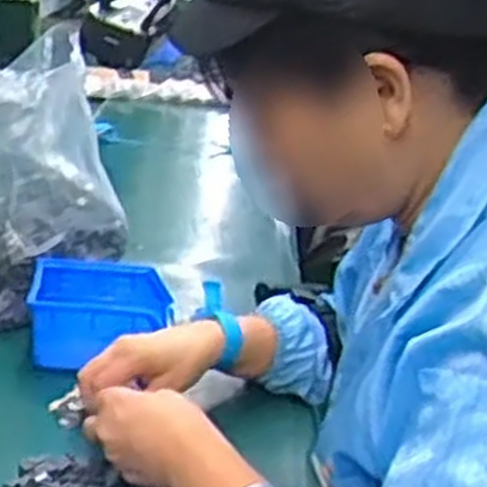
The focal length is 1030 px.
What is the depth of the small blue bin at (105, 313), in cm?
100.2
